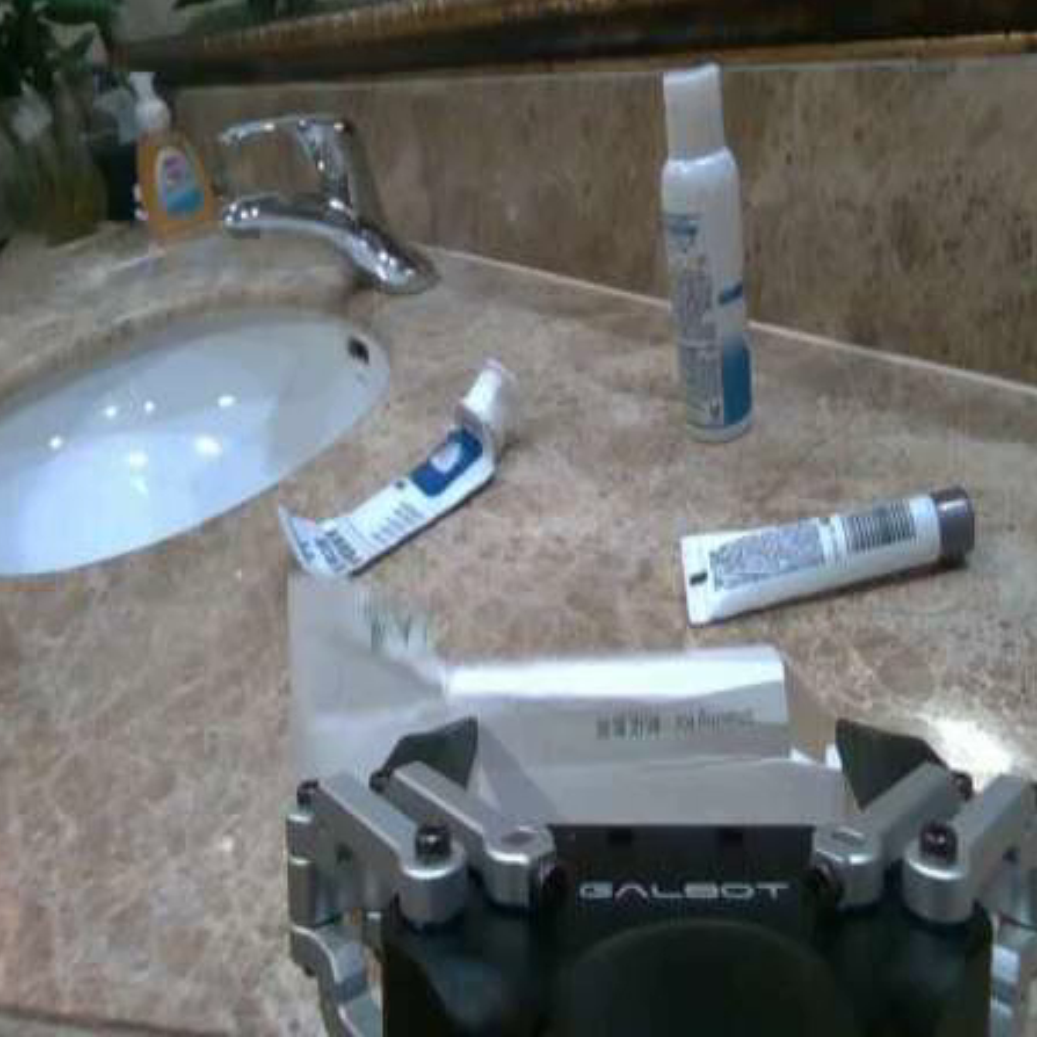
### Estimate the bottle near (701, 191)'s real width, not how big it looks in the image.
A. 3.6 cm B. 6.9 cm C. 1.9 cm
A. 3.6 cm

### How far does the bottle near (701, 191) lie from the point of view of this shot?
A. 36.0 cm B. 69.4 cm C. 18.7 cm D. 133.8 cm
A. 36.0 cm

